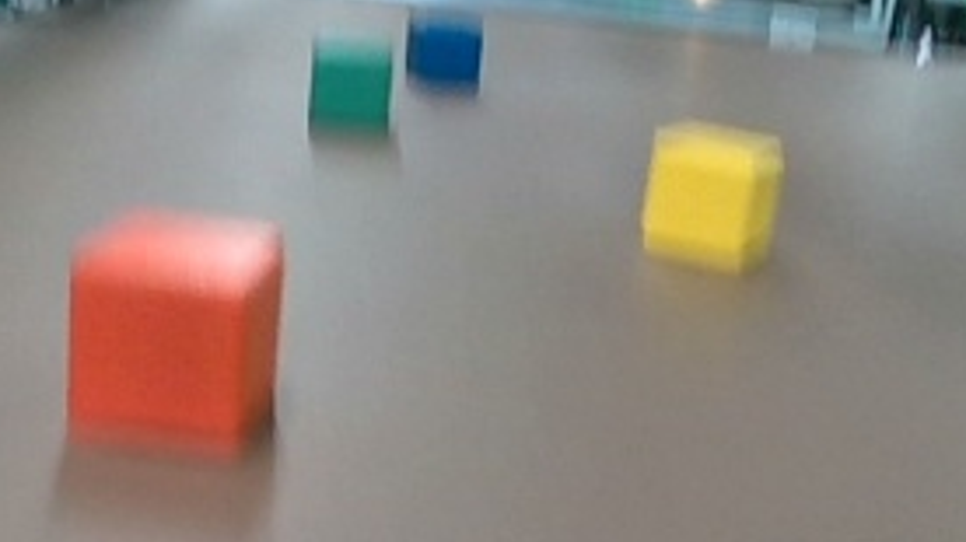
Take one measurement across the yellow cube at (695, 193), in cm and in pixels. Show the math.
Actual size ≈ 6.0 cm
Opposite edges: (648, 185), (775, 209)
Size in pixels = √((775 - 648)² + (209 - 185)²) = 129 px
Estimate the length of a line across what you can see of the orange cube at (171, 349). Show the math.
Actual size ≈ 6.6 cm
Opposite edges: (165, 441), (182, 215)
Size in pixels = √((182 - 165)² + (441 - 215)²) = 227 px
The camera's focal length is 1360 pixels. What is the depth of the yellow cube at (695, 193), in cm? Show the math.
Depth = focal length × actual size / size in pixels = 1360 × 6.0 / 129 = 63.3 cm
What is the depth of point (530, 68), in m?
1.238
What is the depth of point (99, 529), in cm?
32.5
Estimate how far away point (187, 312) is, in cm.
35.7
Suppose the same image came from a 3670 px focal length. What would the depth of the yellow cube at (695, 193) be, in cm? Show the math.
Depth = focal length × actual size / size in pixels = 3670 × 6.0 / 129 = 170.7 cm
